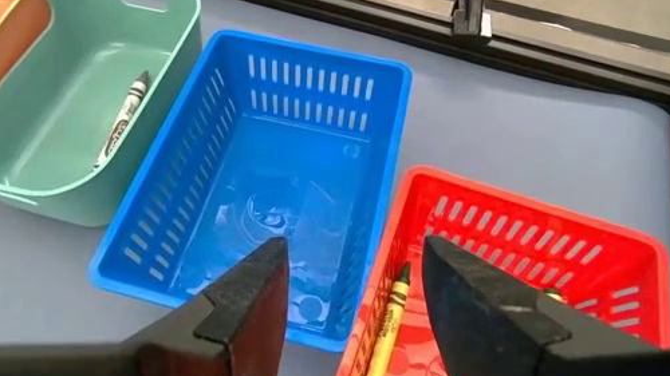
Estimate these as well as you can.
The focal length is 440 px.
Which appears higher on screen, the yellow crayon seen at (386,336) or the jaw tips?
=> the jaw tips
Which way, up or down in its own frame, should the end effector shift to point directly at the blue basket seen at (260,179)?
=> down
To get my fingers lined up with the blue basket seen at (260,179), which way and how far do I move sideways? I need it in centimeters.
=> 4.6 left
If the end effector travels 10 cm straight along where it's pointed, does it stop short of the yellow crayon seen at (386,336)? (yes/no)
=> no
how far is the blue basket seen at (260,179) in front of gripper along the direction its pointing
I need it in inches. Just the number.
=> 5.9
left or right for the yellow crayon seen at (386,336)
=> right
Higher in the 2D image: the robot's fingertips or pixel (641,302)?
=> the robot's fingertips
